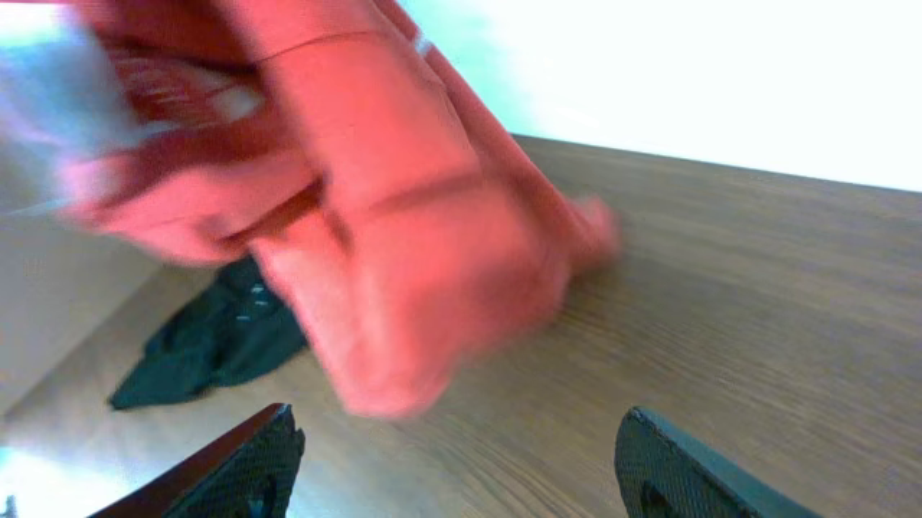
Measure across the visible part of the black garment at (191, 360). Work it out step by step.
Physical size ≈ 25.9 cm
Endpoints: (126, 408), (277, 297)
Size in pixels = √((277 − 126)² + (408 − 297)²) = 187 px
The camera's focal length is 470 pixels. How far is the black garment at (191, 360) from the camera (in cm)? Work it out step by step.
Depth = focal length × physical size ÷ size in pixels = 470 × 25.9 ÷ 187 = 65.1 cm
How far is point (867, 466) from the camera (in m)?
0.304
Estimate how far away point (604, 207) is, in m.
0.537
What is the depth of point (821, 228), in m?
0.418
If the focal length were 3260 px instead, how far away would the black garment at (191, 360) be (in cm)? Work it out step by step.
Depth = focal length × physical size ÷ size in pixels = 3260 × 25.9 ÷ 187 = 451.5 cm
